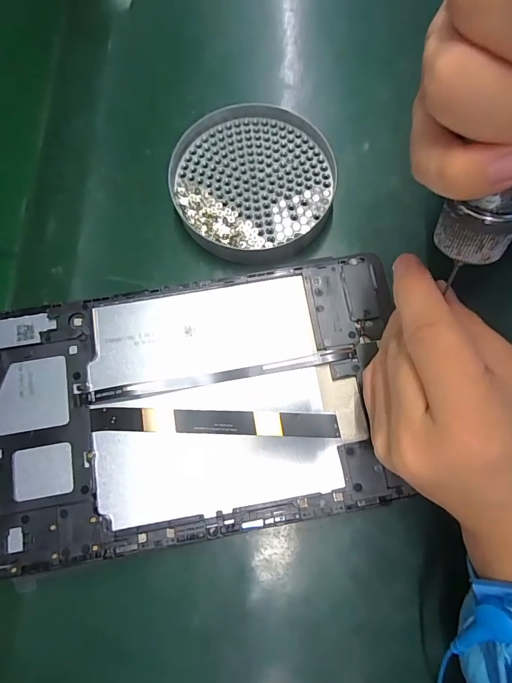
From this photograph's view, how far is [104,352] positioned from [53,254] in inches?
3.79

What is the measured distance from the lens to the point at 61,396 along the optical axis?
0.23 m

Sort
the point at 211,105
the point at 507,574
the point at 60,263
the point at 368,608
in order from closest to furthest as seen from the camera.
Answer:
the point at 507,574 < the point at 368,608 < the point at 60,263 < the point at 211,105

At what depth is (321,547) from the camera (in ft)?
0.71

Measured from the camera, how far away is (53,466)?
0.22 meters

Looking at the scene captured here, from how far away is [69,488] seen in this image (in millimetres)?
213

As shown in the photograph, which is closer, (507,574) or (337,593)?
(507,574)

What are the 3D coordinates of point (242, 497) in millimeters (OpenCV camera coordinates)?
(-7, 89, 209)

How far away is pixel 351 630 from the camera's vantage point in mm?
208

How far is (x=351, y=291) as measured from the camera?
0.773 feet

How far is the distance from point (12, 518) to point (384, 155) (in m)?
0.34

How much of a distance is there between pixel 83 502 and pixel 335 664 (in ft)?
0.56

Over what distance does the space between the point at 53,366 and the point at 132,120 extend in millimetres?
203

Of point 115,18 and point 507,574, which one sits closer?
point 507,574

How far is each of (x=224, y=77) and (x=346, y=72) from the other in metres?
0.10

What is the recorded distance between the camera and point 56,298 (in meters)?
0.27

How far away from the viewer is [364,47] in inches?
12.63

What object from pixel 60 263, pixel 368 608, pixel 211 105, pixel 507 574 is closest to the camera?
pixel 507 574

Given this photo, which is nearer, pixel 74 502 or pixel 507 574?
pixel 507 574

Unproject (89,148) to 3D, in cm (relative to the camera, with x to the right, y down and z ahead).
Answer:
(-12.3, -14.1, 31.0)

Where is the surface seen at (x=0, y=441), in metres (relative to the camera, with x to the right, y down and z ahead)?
(-0.141, 0.059, 0.221)

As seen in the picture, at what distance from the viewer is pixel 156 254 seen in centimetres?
28.0

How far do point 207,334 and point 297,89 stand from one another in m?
0.22
